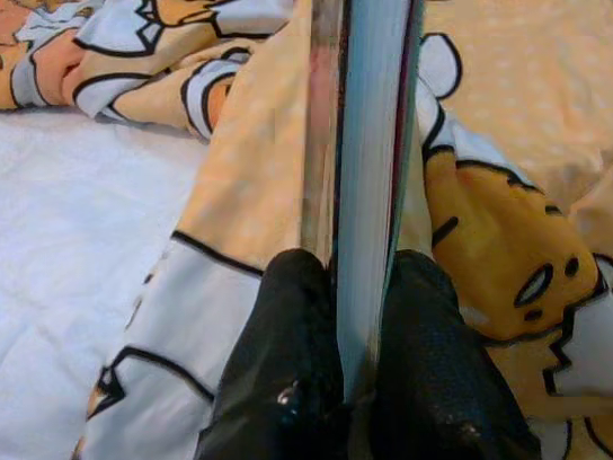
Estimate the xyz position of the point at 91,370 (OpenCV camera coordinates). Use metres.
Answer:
(-0.130, 0.085, 0.278)

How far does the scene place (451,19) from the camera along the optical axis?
0.467m

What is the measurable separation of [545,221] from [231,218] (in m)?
0.199

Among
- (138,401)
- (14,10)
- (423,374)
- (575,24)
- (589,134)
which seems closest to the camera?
(423,374)

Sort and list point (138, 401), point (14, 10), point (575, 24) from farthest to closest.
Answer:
point (14, 10) → point (575, 24) → point (138, 401)

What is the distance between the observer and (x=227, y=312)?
0.914 feet

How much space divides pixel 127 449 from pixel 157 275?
100mm

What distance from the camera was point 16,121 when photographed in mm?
514

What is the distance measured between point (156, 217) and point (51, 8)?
68.4 cm

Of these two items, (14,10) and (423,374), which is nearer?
(423,374)

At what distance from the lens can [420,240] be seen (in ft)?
0.899

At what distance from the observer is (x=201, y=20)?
1.416ft

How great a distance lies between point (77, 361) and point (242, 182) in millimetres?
152

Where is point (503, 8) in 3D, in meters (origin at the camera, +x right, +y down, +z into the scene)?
(0.201, -0.226, 0.464)

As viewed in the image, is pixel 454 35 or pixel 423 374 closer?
pixel 423 374

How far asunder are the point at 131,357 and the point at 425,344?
9.68 inches

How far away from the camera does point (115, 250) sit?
33.0 cm

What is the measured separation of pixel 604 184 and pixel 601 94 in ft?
0.300

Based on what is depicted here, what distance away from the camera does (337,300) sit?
0.070m

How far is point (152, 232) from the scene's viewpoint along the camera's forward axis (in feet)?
1.089

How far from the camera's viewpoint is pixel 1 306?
0.317m

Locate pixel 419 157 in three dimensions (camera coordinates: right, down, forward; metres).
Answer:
(0.071, -0.046, 0.287)
